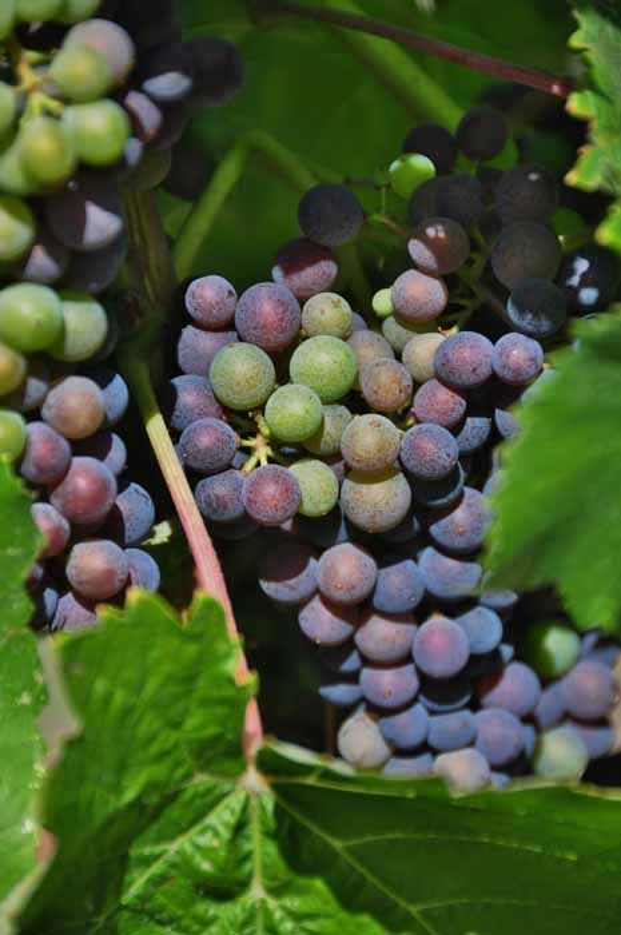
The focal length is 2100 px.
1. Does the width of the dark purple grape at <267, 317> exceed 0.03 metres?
no
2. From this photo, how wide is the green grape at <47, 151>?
0.013 metres
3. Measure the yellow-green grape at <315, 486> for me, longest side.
0.012 metres
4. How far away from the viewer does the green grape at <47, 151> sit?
0.386 metres
